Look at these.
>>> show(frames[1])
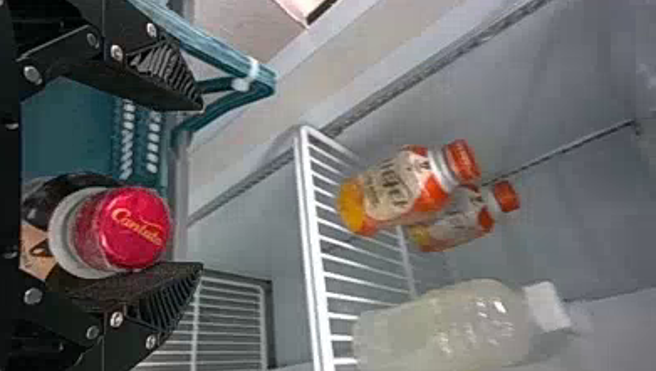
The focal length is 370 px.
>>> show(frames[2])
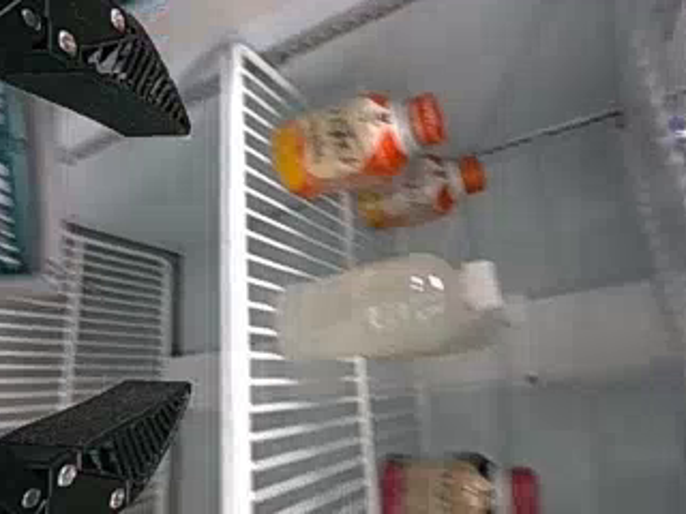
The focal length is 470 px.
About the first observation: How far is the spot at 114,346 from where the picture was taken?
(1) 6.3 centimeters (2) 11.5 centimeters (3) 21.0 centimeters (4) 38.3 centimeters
2

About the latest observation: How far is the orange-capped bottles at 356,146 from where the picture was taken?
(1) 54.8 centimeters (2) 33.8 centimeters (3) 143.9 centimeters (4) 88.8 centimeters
2

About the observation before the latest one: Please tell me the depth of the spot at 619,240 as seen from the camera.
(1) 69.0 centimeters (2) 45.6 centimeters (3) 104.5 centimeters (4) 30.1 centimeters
2

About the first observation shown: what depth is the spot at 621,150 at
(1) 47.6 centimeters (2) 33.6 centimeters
1

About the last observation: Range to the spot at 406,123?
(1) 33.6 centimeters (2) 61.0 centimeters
1

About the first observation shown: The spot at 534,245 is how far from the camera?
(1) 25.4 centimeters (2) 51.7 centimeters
2

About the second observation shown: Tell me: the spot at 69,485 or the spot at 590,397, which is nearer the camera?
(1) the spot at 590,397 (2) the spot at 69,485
2

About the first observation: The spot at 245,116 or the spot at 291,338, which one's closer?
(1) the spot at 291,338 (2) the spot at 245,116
2

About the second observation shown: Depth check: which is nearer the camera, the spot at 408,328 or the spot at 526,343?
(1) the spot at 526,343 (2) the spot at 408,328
2

